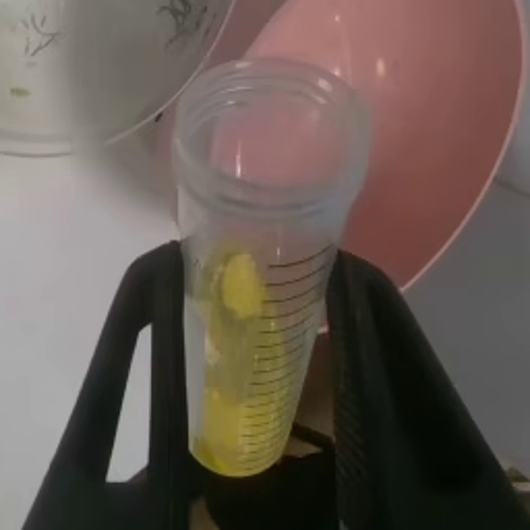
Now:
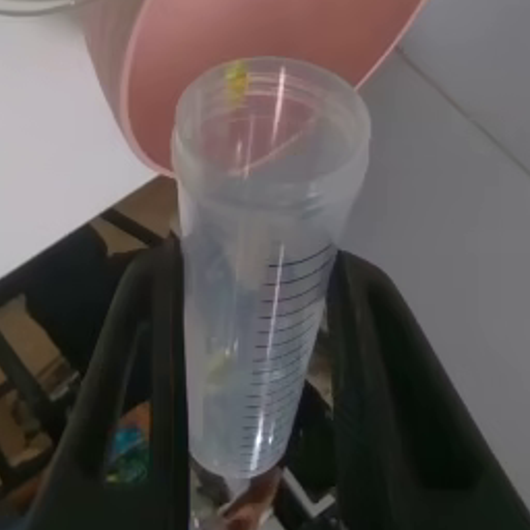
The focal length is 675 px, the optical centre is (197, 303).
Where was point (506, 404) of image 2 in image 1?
out of view
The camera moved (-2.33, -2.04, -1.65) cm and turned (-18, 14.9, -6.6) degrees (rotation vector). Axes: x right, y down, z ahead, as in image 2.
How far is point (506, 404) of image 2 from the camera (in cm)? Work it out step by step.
Match in image 1: out of view, so can't triangulate
Estimated depth ≈ 53.1 cm
